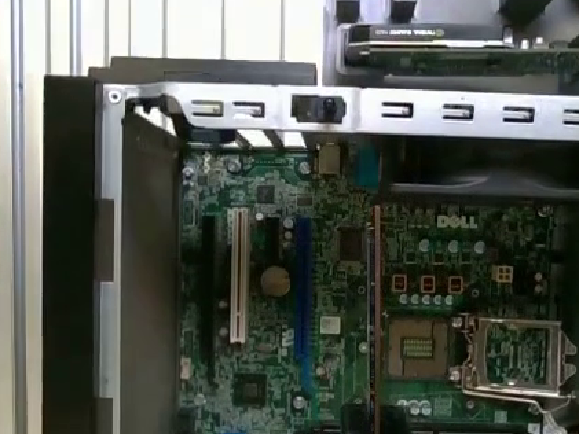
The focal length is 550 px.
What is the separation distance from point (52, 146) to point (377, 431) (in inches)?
6.06

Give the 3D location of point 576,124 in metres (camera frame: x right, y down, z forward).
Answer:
(0.105, -0.034, 0.191)

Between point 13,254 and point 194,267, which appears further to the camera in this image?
point 13,254

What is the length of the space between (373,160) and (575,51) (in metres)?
0.122

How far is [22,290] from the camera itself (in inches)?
15.17

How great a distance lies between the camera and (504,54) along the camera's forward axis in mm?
287

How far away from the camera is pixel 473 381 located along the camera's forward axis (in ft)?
1.115

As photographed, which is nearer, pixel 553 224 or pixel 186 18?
pixel 553 224

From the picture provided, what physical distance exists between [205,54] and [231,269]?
0.481 ft

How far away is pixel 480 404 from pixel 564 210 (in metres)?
0.141

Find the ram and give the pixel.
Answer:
(376,317)

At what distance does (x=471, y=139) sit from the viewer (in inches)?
8.35

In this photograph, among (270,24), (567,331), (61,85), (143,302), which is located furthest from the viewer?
(270,24)

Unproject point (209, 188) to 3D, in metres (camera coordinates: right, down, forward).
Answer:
(-0.051, -0.018, 0.362)

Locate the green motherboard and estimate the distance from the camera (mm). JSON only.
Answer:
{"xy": [444, 264], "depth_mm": 348}

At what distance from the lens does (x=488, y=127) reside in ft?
0.637

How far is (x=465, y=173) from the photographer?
0.691 ft

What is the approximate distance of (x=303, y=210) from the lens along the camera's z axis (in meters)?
0.357

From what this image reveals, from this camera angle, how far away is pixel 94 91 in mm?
208
